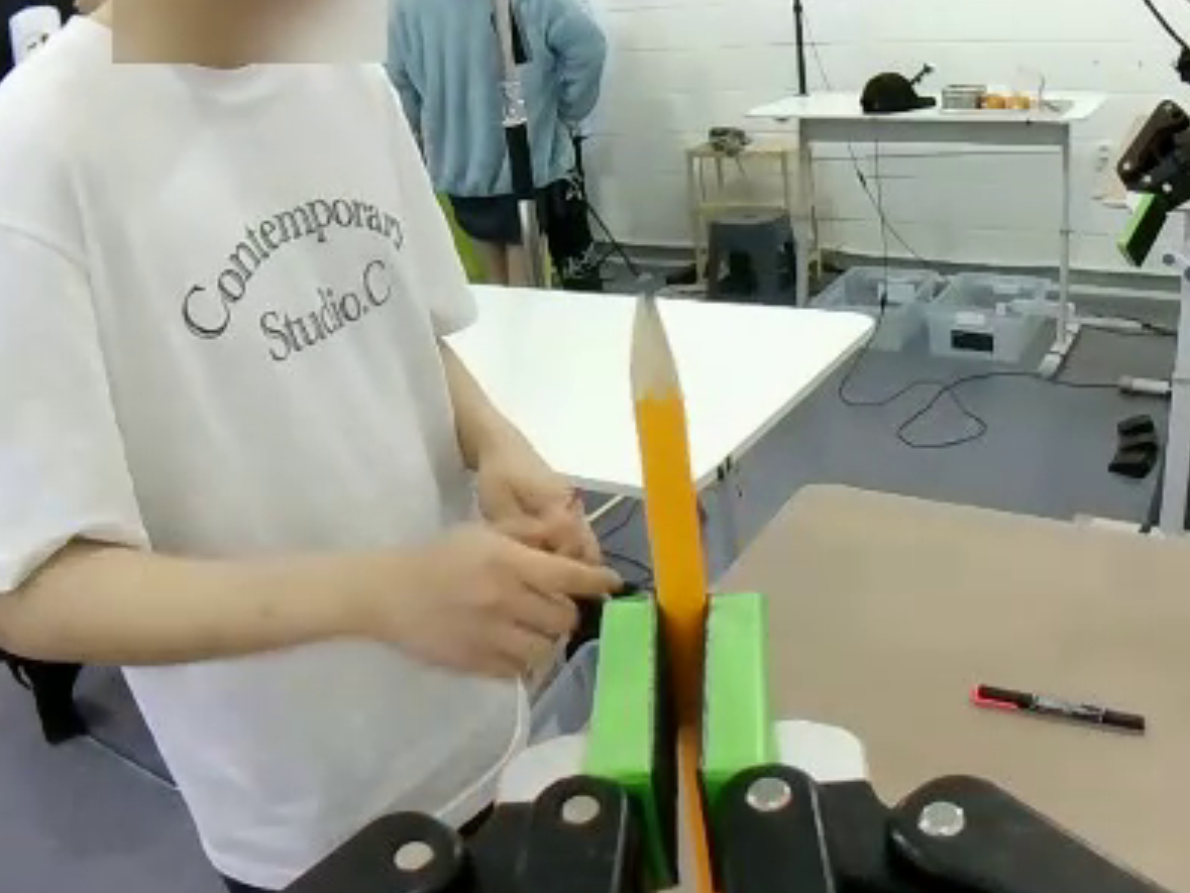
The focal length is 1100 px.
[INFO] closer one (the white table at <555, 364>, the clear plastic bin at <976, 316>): The white table
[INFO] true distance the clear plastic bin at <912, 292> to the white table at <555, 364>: 2749 millimeters
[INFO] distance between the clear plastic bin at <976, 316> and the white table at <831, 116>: 891 millimeters
